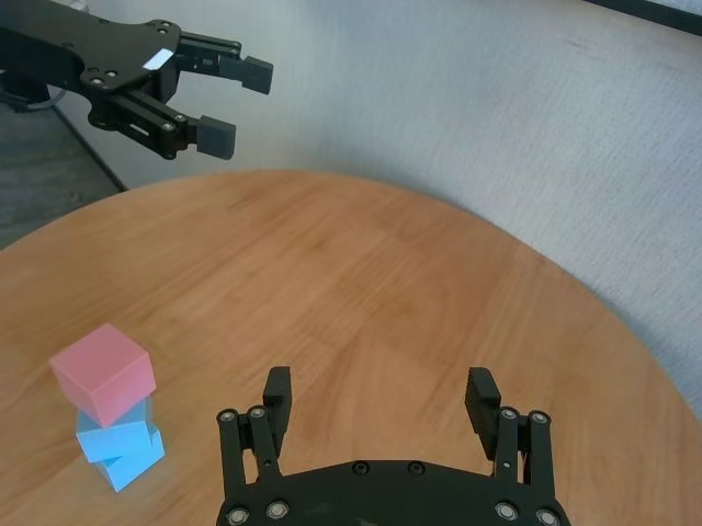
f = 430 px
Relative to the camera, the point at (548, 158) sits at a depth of 448 millimeters.
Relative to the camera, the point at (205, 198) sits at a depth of 457 millimeters.
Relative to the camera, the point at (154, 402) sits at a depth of 282 millimeters.
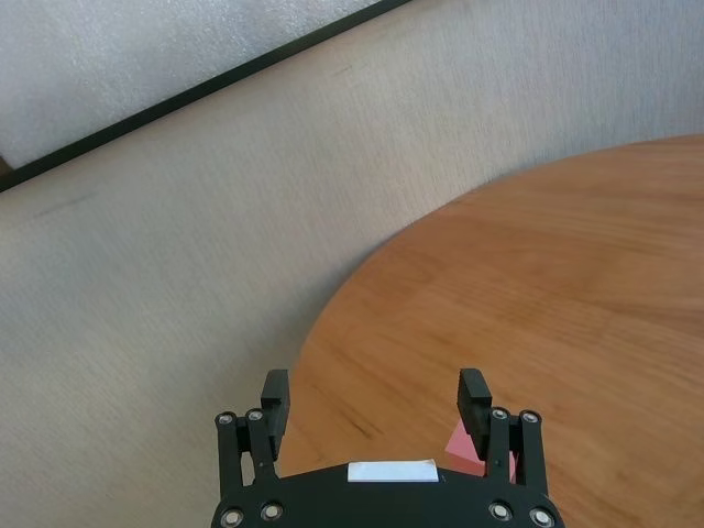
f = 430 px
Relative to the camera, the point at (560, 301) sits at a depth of 352 millimeters.
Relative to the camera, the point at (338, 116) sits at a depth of 479 millimeters.
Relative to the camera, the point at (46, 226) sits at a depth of 418 millimeters.
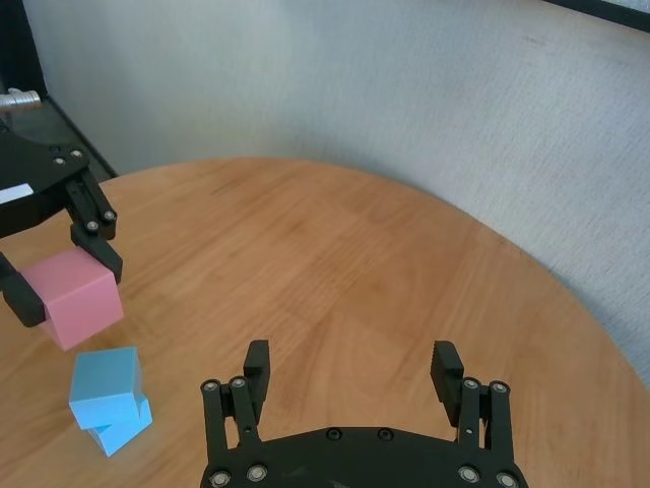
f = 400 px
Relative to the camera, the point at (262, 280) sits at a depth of 368 millimeters.
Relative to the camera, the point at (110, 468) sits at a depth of 235 millimeters.
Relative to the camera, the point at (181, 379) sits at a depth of 283 millimeters.
